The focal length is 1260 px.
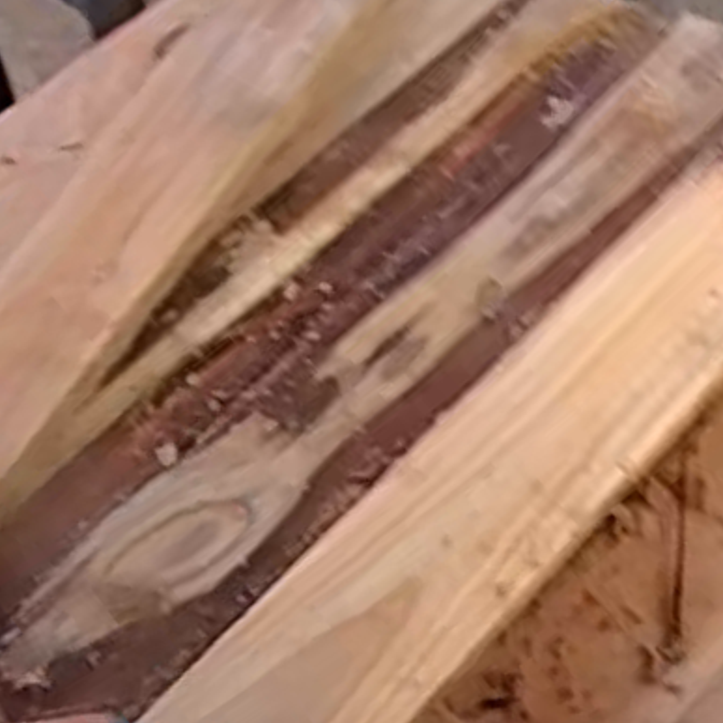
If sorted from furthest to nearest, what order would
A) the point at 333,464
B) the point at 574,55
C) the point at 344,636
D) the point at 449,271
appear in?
1. the point at 574,55
2. the point at 449,271
3. the point at 333,464
4. the point at 344,636

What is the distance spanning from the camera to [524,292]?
0.556 meters

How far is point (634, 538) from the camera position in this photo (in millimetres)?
525

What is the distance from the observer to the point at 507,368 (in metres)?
0.530

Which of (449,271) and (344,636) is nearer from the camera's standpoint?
(344,636)

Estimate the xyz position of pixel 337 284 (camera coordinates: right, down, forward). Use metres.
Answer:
(-0.011, -0.033, 0.559)

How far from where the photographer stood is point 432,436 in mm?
509

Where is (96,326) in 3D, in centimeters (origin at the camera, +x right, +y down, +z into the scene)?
(-11.2, -1.5, 52.9)

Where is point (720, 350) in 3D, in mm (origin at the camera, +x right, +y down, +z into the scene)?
(146, -4, 537)

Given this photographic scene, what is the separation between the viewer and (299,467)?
0.501m

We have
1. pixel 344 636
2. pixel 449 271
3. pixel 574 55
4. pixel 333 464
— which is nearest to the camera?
pixel 344 636

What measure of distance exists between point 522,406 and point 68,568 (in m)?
0.193

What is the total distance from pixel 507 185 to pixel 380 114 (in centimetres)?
7.8

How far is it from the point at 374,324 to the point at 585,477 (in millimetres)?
111

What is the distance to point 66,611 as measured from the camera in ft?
1.513

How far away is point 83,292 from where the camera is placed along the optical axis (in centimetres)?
53.6

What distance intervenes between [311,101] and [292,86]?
12mm

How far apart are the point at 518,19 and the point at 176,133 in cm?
19.7

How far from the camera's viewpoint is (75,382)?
0.513 m

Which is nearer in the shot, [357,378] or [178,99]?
[357,378]

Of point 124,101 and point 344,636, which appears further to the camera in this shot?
point 124,101

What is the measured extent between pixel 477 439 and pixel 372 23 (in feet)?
0.823

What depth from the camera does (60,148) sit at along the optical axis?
0.620m
